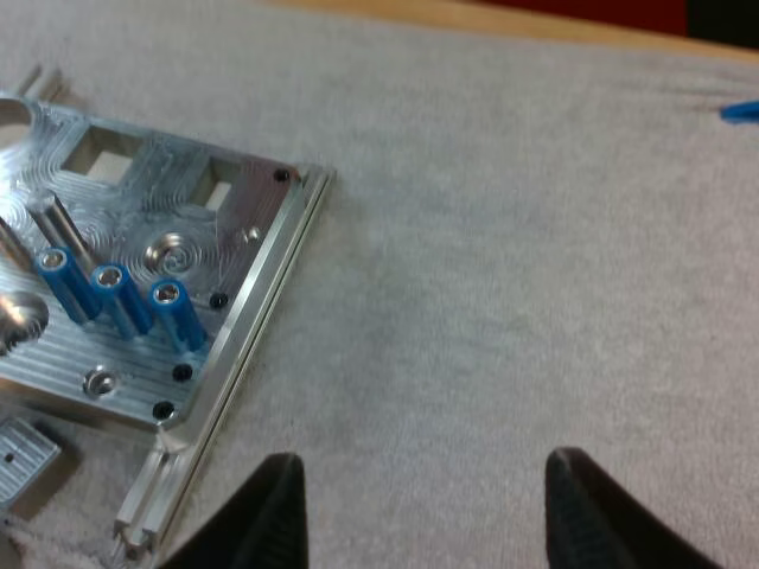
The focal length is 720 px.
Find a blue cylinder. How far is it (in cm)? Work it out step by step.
Location: (56, 266)
Edges: (46, 249), (91, 317)
Size in pixels = sqrt((91 - 46)^2 + (317 - 249)^2) = 82 px
Real size: about 4.5 cm
Depth = focal length * real size / size in pixels = 720 * 4.5 / 82 = 39.5 cm
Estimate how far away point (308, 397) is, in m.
0.438
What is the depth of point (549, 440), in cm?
42.6
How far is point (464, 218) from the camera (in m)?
0.509
